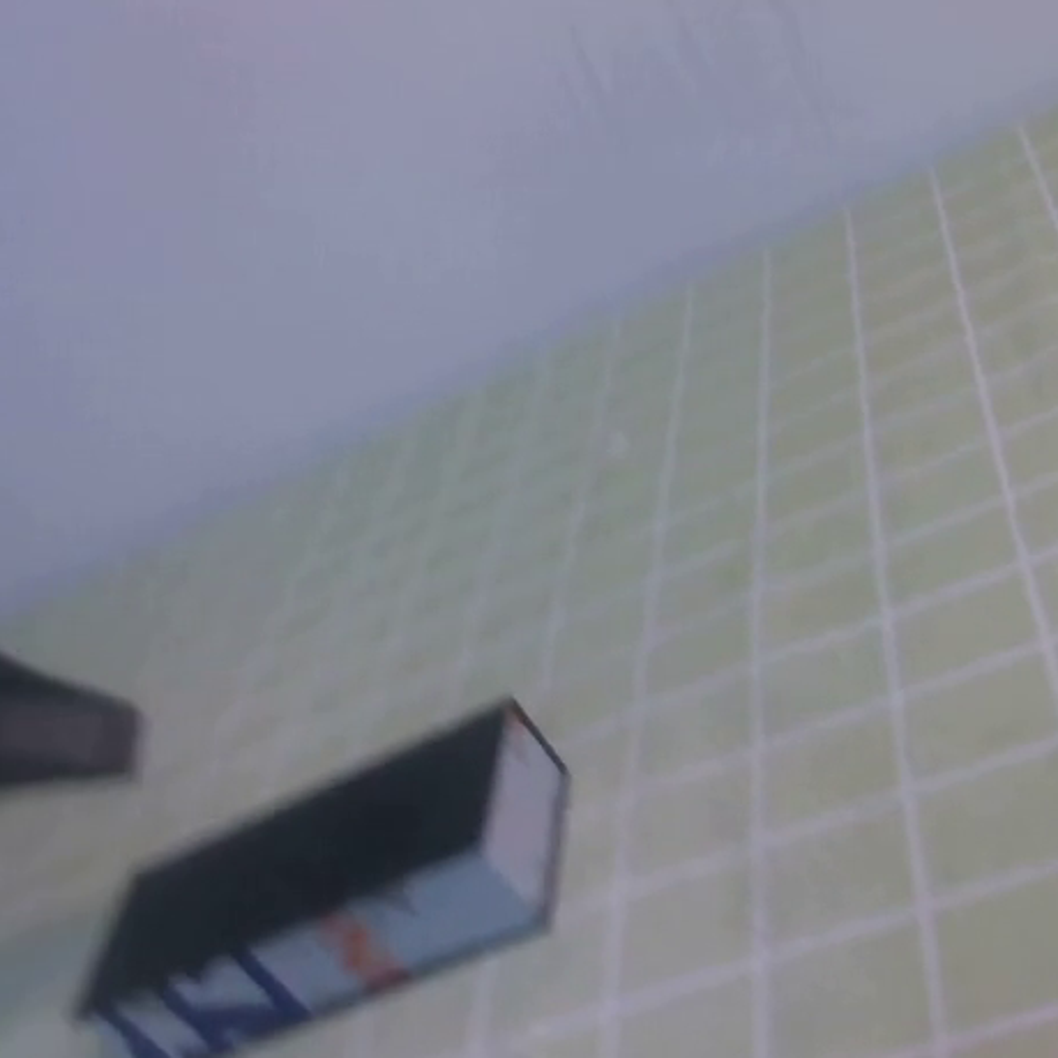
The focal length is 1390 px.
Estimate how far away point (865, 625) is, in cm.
45.5
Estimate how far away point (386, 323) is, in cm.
80.1
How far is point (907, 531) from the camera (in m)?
0.480
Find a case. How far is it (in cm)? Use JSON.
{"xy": [333, 895], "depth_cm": 43.7}
